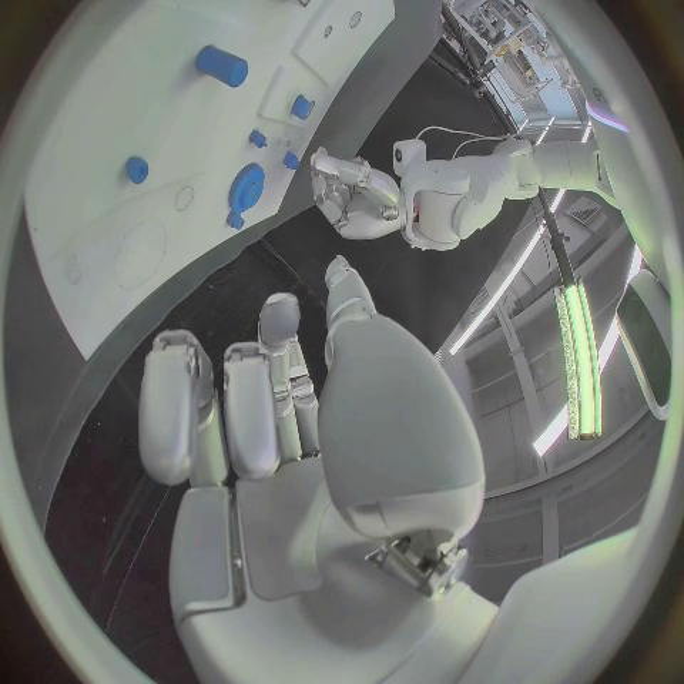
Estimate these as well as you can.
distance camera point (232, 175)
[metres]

About 0.184 metres from the camera.

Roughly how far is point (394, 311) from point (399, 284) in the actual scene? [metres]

They're about 0.143 metres apart.

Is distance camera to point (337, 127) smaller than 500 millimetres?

yep

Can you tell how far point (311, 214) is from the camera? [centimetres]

89.0 centimetres from the camera.

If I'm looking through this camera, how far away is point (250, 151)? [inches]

7.1 inches, roughly.

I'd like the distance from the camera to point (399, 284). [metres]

Its depth is about 1.112 metres.

